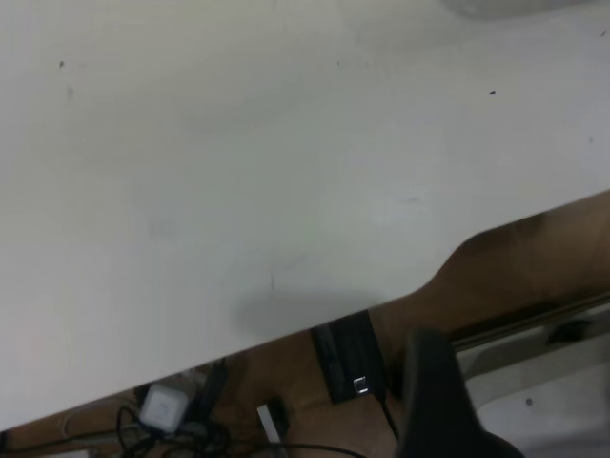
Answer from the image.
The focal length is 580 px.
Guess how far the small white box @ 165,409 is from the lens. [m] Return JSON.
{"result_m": 1.235}
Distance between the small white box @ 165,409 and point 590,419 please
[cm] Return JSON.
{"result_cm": 84.2}
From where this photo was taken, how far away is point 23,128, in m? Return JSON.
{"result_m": 0.411}
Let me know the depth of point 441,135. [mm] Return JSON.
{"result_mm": 403}
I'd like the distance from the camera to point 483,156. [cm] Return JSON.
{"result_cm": 40.2}
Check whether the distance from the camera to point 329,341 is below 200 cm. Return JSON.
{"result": true}
